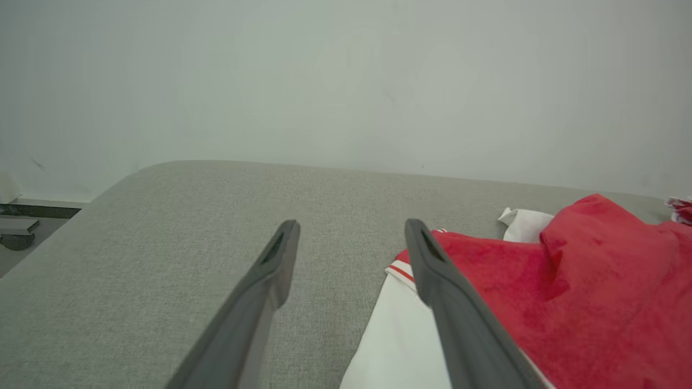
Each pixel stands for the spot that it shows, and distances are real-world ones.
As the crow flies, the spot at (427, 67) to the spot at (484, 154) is 0.29 meters.
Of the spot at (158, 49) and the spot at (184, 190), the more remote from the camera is the spot at (158, 49).
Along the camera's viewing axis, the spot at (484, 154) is 0.70 meters out.
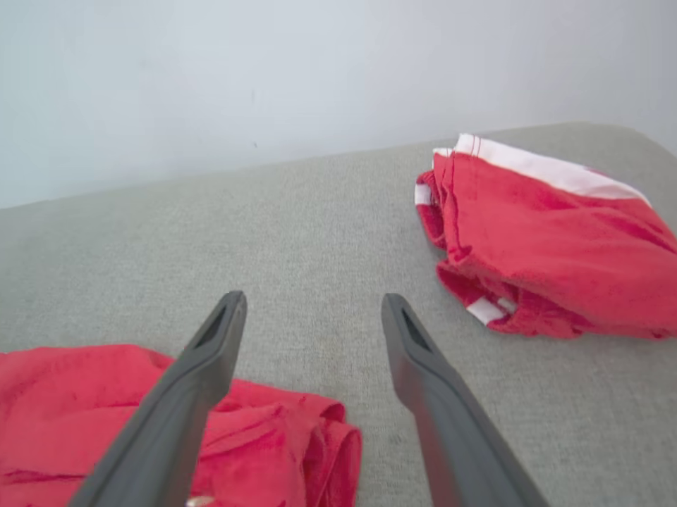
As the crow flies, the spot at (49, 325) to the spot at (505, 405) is 0.34 meters.
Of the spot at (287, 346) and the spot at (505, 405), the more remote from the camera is the spot at (287, 346).
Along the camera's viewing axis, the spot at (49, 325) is 0.27 meters out.
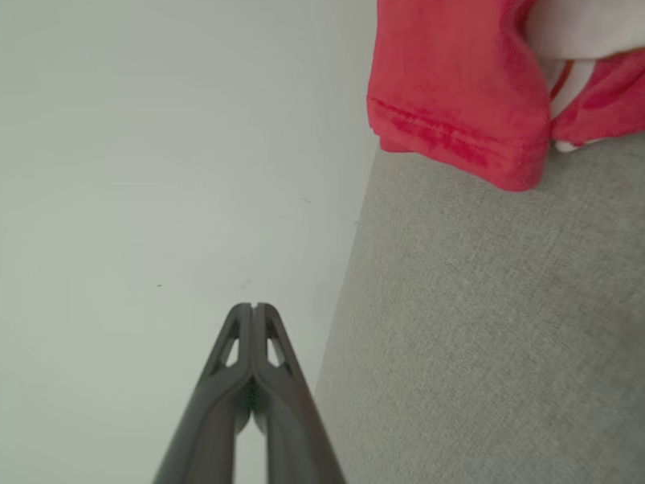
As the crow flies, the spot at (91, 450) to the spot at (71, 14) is 0.49 meters.
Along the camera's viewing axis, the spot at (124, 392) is 0.43 meters out.
